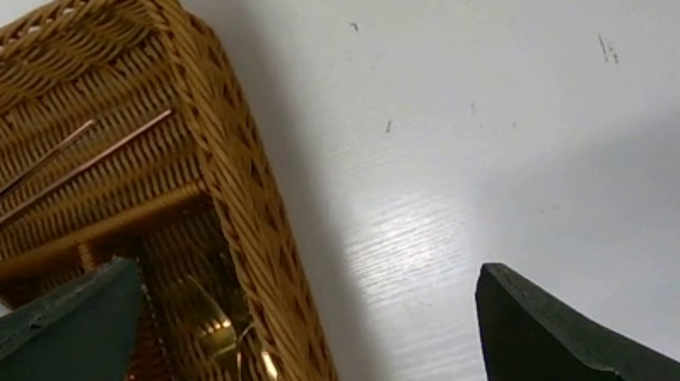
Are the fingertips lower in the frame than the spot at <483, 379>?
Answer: No.
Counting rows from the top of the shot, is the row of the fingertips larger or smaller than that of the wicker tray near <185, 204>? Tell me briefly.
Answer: The row number is larger for the fingertips.
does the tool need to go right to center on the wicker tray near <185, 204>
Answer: No
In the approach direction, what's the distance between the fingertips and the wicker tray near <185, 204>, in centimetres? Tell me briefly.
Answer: The gripper's remaining advance to be level with the wicker tray near <185, 204> is 14.6 centimetres.
